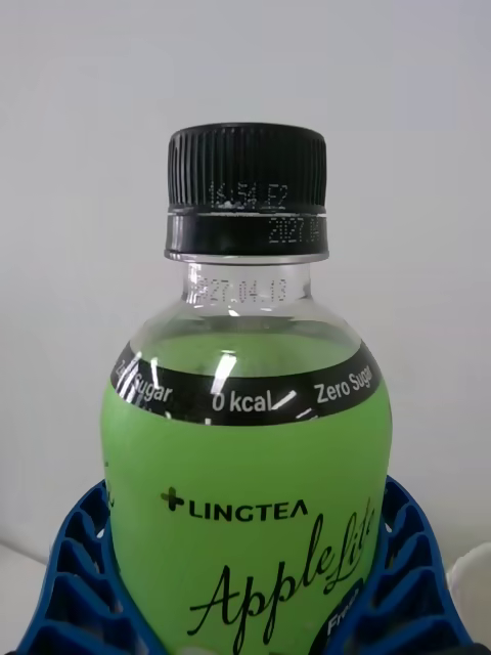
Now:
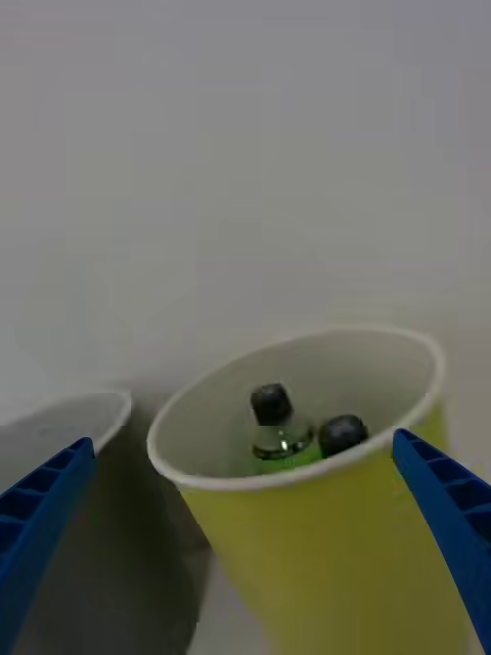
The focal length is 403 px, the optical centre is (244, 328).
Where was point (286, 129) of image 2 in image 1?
out of view
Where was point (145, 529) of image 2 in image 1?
out of view
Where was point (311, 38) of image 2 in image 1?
out of view
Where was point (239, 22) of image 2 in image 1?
out of view
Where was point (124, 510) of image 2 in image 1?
out of view
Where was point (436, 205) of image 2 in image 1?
out of view
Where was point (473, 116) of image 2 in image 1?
out of view
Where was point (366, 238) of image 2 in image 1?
out of view
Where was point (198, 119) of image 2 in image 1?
out of view
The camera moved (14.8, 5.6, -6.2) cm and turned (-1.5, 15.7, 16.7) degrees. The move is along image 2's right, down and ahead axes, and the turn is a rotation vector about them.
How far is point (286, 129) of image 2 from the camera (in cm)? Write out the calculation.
Match in image 1: out of view, so can't triangulate
Depth by eye ~ 31.8 cm
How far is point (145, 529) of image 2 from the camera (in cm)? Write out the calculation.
Match in image 1: out of view, so can't triangulate
Depth by eye ~ 33.4 cm
